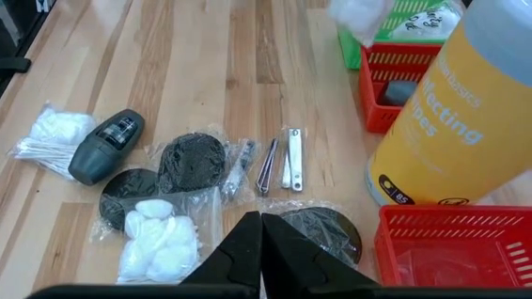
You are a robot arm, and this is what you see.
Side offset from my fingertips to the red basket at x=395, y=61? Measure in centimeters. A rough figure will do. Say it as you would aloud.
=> Twenty centimetres right
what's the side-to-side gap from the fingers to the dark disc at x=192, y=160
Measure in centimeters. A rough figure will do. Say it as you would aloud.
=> Six centimetres left
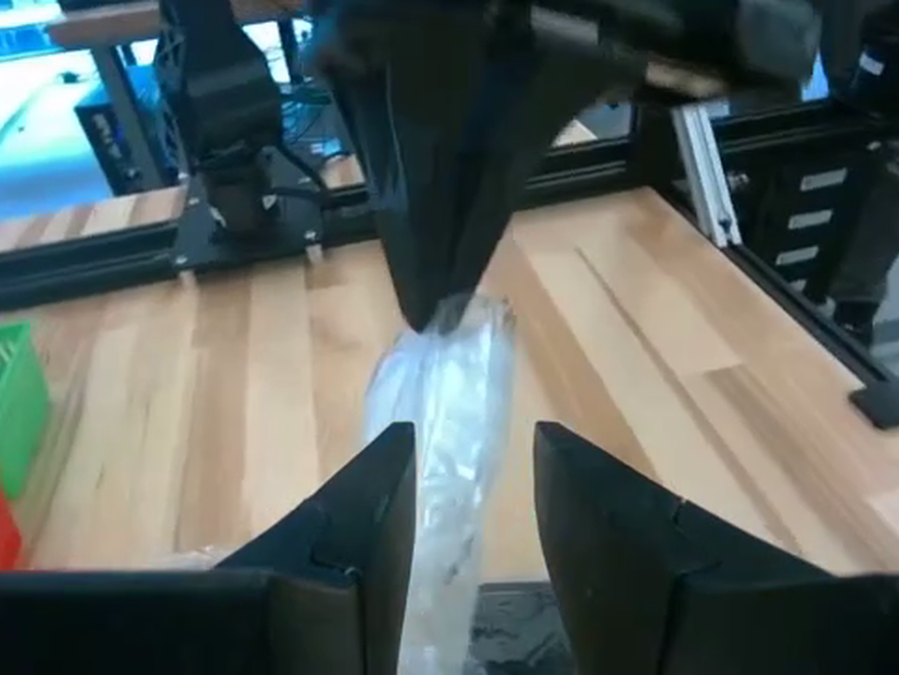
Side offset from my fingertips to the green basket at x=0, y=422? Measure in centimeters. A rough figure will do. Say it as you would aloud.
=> Twenty-five centimetres left
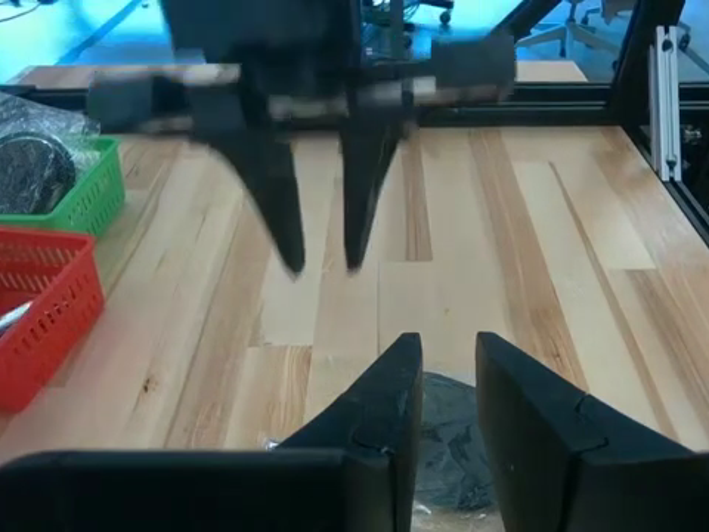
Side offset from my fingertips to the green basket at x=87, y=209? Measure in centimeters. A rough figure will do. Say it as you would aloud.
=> Twenty-seven centimetres left
